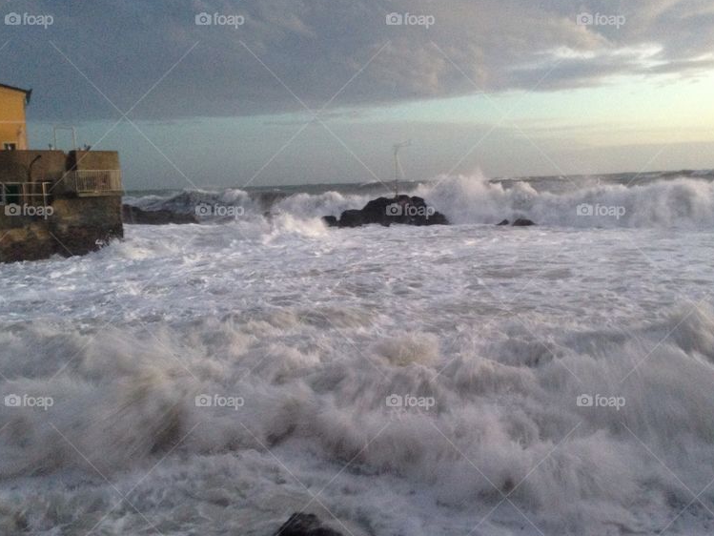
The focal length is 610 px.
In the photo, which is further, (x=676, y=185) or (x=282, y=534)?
(x=676, y=185)

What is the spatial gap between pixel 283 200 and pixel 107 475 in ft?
104

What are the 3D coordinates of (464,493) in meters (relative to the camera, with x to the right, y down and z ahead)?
(0.80, 1.67, 4.46)

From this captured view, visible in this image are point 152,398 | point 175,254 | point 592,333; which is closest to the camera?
point 152,398

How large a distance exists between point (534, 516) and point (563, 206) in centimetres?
2339

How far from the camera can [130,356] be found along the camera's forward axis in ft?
23.3

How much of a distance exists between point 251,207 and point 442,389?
3271cm

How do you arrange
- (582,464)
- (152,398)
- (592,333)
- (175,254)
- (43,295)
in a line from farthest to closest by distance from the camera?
(175,254) → (43,295) → (592,333) → (152,398) → (582,464)

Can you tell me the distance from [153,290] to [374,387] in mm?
6902

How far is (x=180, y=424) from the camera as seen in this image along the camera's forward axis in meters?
5.67

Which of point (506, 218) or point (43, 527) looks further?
point (506, 218)

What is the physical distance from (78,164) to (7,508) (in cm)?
1760

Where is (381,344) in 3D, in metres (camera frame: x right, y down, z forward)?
(0.30, 0.93, 7.31)

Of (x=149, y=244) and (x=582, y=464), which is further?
(x=149, y=244)

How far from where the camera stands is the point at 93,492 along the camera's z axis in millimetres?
4794

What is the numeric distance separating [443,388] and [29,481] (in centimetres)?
367

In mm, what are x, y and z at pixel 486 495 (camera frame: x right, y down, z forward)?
(960, 1680, 4433)

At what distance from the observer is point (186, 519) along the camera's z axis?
4323mm

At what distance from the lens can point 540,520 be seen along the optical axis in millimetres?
4107

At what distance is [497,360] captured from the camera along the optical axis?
21.8 feet

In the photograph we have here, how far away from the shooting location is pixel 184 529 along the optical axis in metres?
4.20

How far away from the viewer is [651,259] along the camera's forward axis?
12.6m

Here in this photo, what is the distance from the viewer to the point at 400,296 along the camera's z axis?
9974 mm
